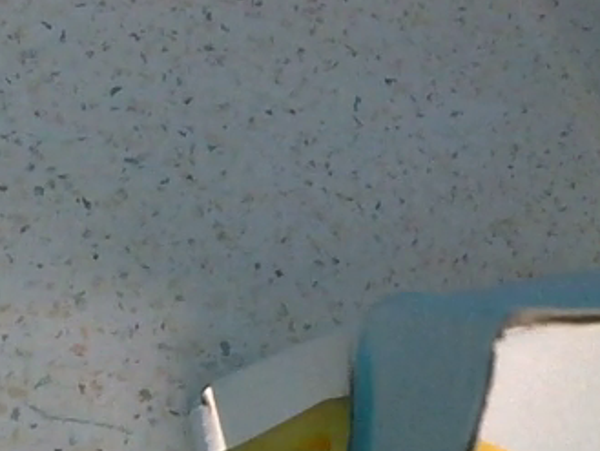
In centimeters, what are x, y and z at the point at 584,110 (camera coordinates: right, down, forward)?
(12.5, -5.0, 30.0)

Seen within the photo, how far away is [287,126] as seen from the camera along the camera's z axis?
253 millimetres

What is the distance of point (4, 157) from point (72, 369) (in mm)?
67

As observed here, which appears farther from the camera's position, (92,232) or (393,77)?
(393,77)

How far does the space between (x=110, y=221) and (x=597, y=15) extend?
242 millimetres

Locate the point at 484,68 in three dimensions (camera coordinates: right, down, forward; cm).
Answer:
(7.7, -6.6, 29.0)

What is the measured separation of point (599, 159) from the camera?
293 millimetres

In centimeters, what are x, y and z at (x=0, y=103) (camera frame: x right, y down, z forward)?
(-9.2, -3.8, 22.6)

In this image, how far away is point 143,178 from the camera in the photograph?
0.23 metres

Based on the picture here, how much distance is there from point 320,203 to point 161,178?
0.177 feet

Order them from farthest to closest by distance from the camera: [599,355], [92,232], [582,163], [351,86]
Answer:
[582,163]
[351,86]
[599,355]
[92,232]

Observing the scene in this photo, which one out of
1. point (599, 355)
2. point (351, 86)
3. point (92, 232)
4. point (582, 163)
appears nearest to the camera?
point (92, 232)

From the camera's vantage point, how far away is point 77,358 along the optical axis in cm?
21.0

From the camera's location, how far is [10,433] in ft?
0.65

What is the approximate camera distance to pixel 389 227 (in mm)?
252

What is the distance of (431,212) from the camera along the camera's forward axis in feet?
0.85

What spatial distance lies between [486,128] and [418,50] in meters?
0.04

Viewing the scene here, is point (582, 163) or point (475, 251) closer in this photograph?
point (475, 251)

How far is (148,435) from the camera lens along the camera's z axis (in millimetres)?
209

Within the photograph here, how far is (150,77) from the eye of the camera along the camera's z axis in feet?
0.80

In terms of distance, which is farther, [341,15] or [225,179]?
[341,15]

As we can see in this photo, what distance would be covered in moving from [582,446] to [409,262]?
0.09 meters
